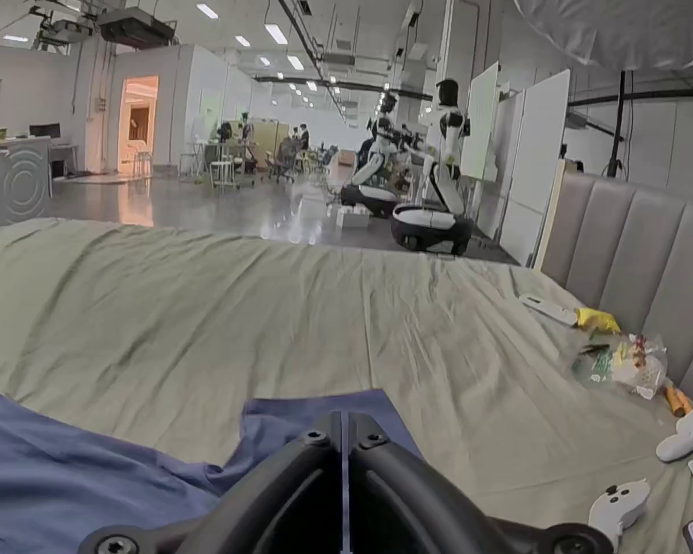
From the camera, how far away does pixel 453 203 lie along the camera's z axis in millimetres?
2796

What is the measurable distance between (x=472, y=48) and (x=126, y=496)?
22.612ft

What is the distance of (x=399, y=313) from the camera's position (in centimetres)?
59.8

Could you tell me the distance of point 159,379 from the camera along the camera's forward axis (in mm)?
342

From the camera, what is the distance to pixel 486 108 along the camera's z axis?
3.315 metres

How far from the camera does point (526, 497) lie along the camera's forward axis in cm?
24.3

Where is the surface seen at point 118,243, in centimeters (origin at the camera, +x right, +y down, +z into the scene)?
(-62.8, -9.3, 75.6)

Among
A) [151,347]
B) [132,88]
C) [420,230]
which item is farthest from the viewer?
[132,88]

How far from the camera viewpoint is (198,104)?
593.6 centimetres

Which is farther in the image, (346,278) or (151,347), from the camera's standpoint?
(346,278)

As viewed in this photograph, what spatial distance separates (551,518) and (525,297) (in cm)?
59.2

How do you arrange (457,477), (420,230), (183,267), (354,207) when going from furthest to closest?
1. (354,207)
2. (420,230)
3. (183,267)
4. (457,477)

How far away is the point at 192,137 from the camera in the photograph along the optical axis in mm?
6051

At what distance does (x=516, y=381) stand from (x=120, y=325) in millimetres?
602

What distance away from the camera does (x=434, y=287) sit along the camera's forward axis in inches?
29.00

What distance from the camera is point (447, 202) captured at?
2.806 metres

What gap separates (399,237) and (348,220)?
2.304 ft

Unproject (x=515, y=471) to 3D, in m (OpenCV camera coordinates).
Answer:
(0.178, 0.206, 0.276)

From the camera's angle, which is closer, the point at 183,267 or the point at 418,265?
the point at 183,267

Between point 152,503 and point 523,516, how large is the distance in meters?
0.332

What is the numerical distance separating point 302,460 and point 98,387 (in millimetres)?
367

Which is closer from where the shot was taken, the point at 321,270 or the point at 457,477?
the point at 457,477

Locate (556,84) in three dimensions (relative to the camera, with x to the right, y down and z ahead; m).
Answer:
(1.736, -1.596, 2.031)
